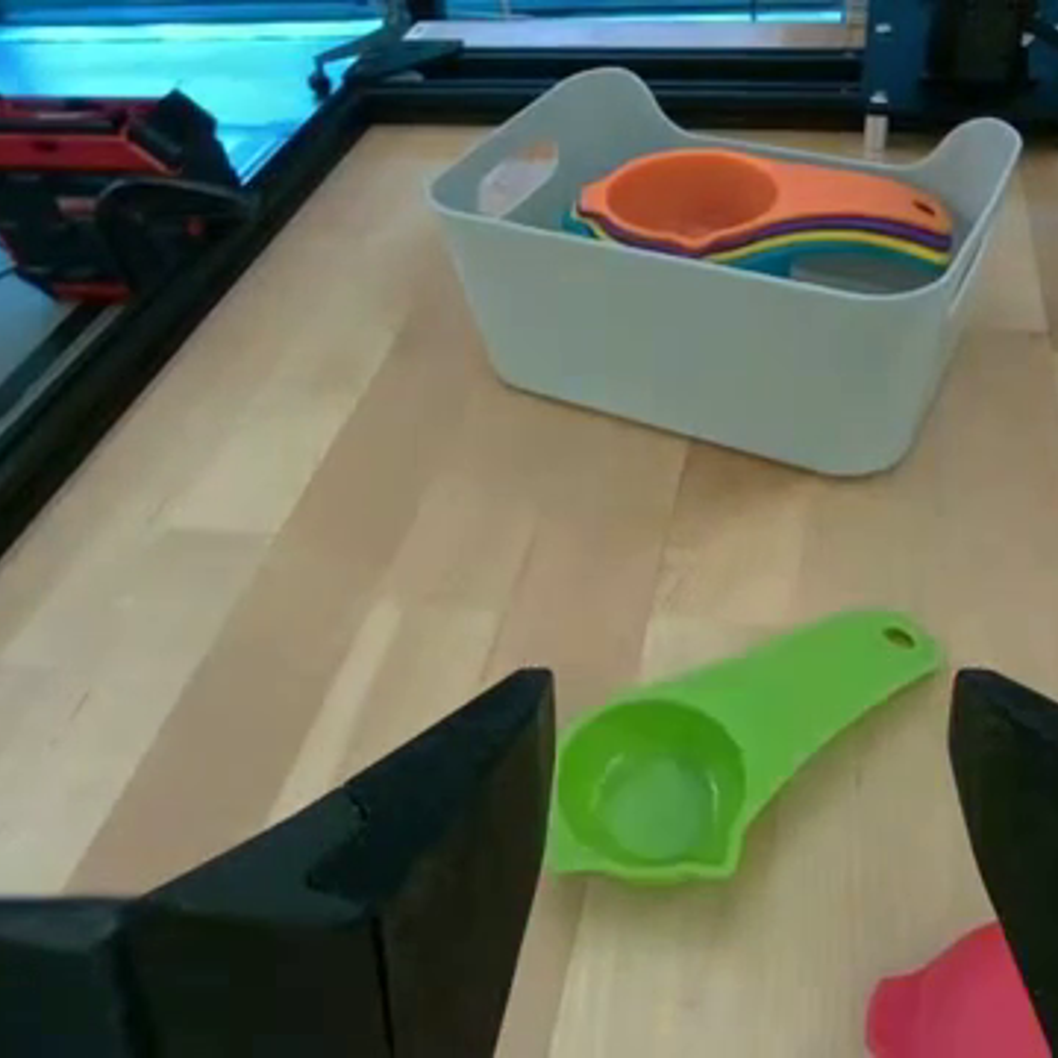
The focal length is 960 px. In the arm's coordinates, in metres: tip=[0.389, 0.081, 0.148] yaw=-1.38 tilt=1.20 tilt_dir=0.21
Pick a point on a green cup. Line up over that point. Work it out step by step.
Green cup: pixel (712, 768)
Going straight down, the gripper lands: below the image
Offset right in the image ~ -0.003 m
Offset up in the image ~ 0.080 m
Image right, in the arm's axes = (cos(yaw), sin(yaw)) = (cos(-1.38), sin(-1.38)) = (0.190, -0.982)
Image up, in the arm's axes = (-sin(yaw), cos(yaw)) = (0.982, 0.190)
Move = offset right * image right + offset up * image up = -0.003 * (0.190, -0.982) + 0.080 * (0.982, 0.190) = (0.078, 0.018) m
Target = tip + move = (0.389, 0.081) + (0.078, 0.018) = (0.467, 0.099) m
Distance to move = sqrt(0.078**2 + 0.018**2) = 0.080 m
Lined up before the move (within 0.02 m)? 0.080 >= 0.02, so no
